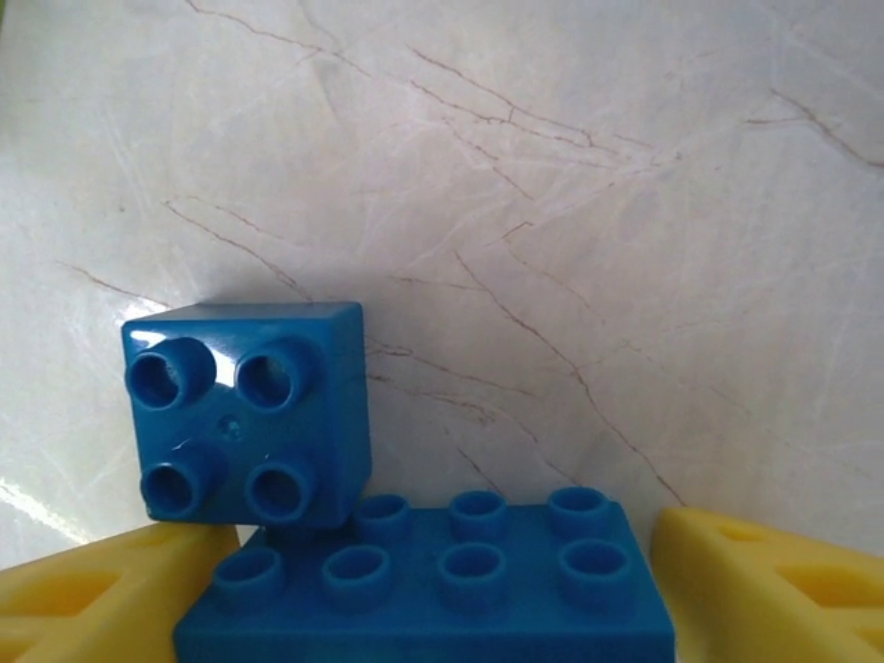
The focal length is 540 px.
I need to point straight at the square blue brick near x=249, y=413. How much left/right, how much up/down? About 2.8 centimeters to the left and 2.7 centimeters up.
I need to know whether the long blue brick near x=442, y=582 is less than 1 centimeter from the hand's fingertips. no
